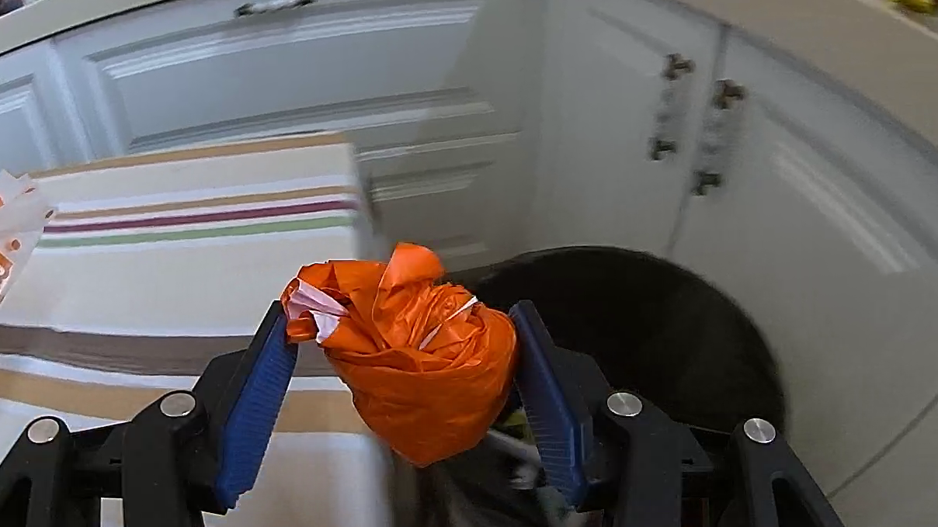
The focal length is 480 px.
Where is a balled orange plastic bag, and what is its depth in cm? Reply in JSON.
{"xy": [425, 359], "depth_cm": 9.0}
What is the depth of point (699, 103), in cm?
40.2
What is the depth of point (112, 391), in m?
0.21
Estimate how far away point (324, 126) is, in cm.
78.0
